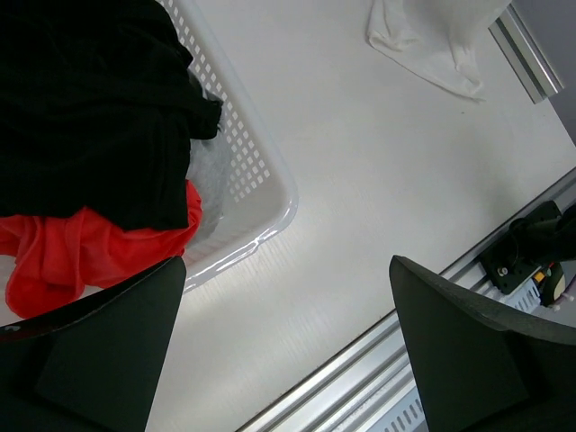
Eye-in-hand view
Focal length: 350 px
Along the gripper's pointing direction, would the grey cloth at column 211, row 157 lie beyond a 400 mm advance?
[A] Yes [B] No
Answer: B
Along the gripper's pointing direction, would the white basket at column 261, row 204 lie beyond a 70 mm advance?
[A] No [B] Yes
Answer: B
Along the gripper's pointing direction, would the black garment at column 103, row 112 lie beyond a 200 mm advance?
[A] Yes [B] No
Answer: B
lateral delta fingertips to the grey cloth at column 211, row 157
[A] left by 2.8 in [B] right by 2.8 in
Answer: A
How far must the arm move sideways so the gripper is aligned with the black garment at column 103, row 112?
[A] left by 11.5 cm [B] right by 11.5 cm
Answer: A
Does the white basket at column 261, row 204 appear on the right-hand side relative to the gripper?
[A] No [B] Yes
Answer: A
